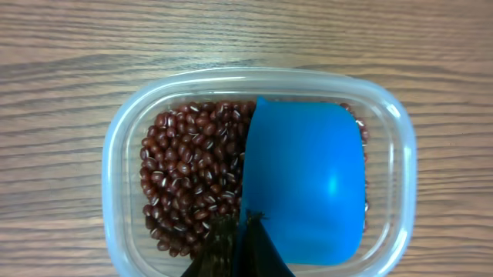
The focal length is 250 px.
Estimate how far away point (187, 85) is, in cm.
11.5
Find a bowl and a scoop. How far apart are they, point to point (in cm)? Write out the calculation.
Bowl: pixel (232, 84), depth ≈ 12.3 cm
Scoop: pixel (303, 168), depth ≈ 9.9 cm
Difference in the image plane ≈ 4.8 cm
Depth difference = 12.3 − 9.9 = 2.4 cm
Straight-line distance = √(difference in the image plane² + depth difference²) = √(4.8² + 2.4²) = 5.4 cm
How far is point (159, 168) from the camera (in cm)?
13.6
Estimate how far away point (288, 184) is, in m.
0.098
